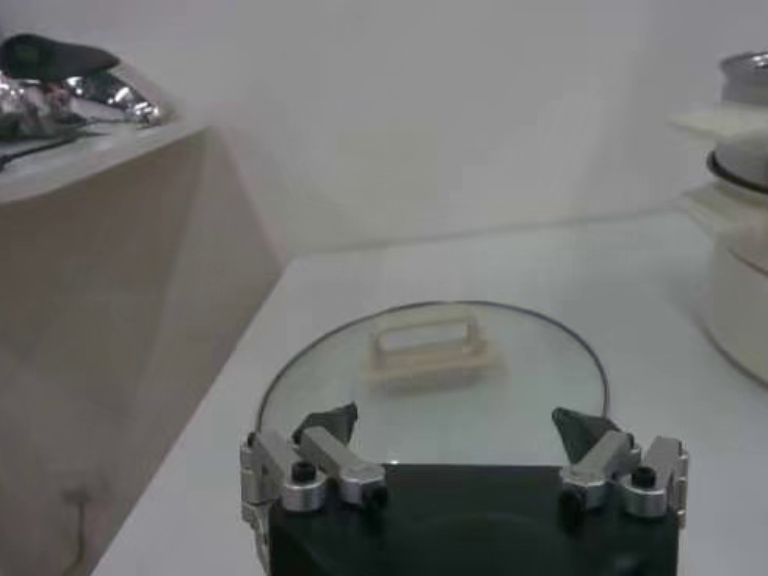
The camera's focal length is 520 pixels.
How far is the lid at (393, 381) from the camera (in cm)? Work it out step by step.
Actual span ≈ 28.3 cm
Opposite edges: (275, 379), (606, 385)
Span in pixels = √((606 - 275)² + (385 - 379)²) = 331 px
Depth = focal length · actual span / span in pixels = 520 · 28.3 / 331 = 44.5 cm
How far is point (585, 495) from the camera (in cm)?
14.0
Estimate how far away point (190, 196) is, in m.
0.713
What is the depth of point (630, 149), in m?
0.680
